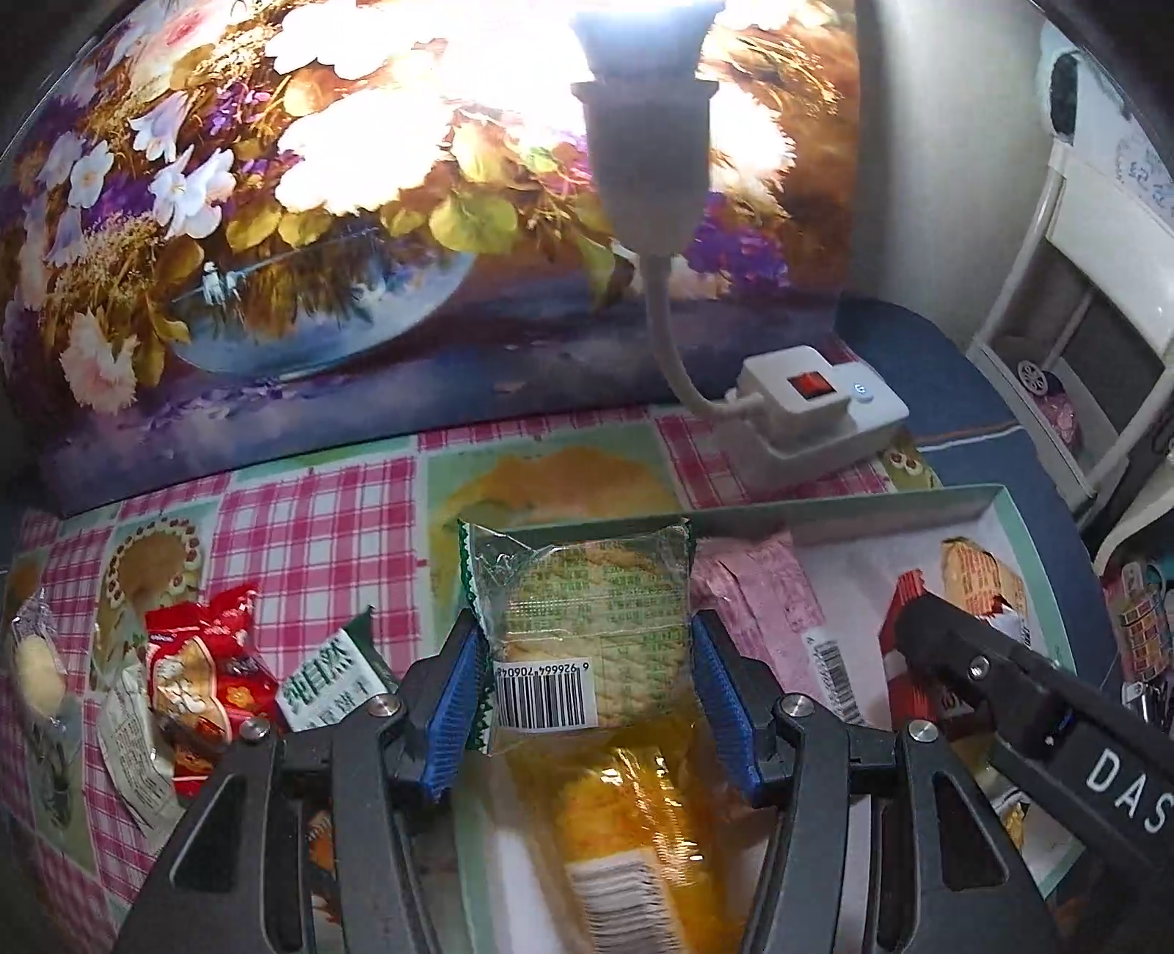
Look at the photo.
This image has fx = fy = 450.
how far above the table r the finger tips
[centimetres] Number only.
4.0
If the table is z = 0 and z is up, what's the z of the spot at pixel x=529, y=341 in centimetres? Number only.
4.0
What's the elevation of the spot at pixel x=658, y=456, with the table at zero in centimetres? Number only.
0.0
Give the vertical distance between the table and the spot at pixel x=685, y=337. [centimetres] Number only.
3.7
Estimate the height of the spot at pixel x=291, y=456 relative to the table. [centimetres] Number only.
0.0
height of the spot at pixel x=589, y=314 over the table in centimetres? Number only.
5.1
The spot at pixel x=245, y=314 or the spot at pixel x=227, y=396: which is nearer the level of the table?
spot at pixel x=227, y=396
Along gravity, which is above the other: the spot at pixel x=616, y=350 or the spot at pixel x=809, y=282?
spot at pixel x=809, y=282
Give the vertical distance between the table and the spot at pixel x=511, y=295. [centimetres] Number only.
6.3
